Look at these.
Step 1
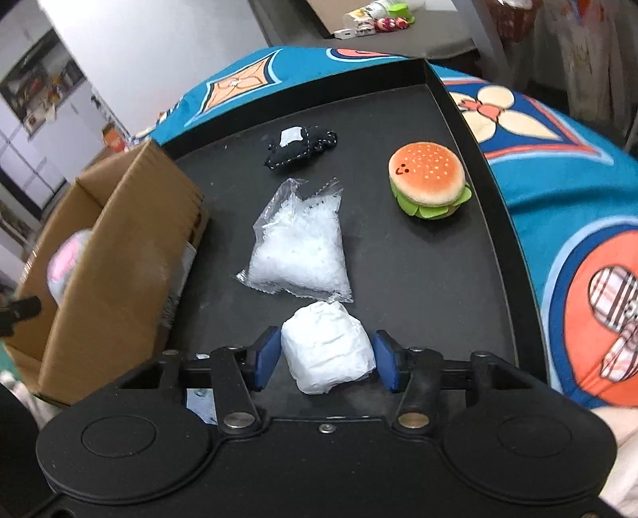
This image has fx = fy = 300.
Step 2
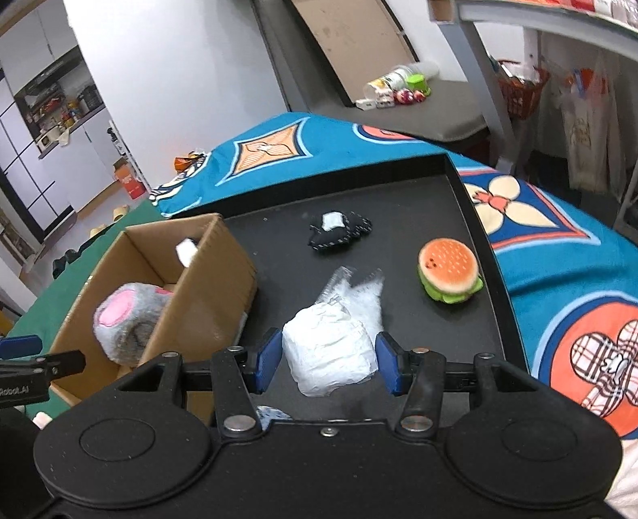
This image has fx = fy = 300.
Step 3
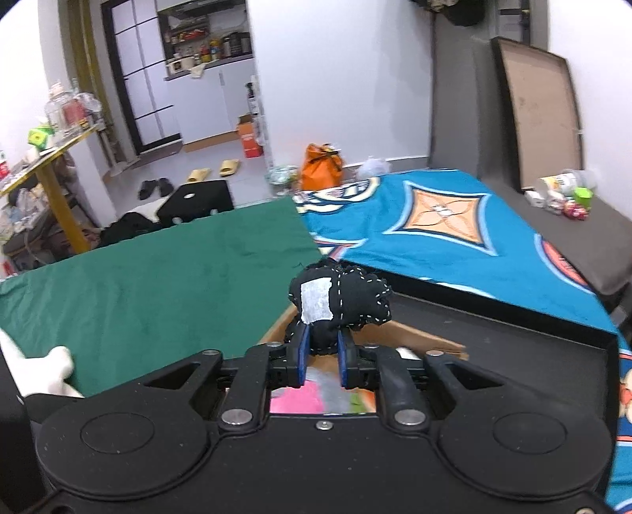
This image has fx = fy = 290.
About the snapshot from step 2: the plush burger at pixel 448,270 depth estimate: 223 millimeters.
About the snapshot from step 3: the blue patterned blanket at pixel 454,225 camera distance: 477 millimeters.
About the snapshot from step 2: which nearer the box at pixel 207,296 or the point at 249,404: The point at 249,404.
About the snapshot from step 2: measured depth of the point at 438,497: 35 millimeters.
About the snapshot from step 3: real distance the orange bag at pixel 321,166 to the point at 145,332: 1120 millimeters.
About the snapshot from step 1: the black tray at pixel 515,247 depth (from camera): 135 millimeters.
